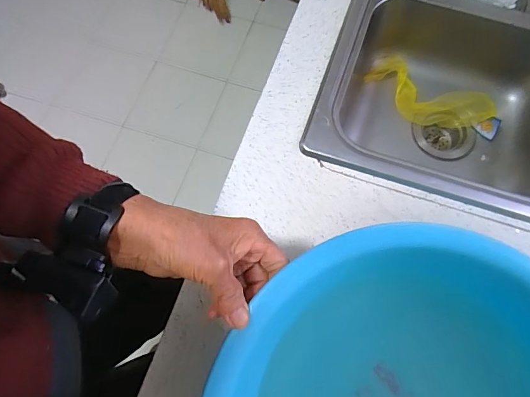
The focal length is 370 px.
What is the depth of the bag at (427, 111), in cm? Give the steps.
Endpoints: (365, 74), (496, 131)
Actual size ≈ 25.0 cm
Size in pixels = √((496 − 365)² + (131 − 74)²) = 143 px
Distance from the camera = focal length × actual size / size in pixels = 370 × 25.0 / 143 = 64.7 cm
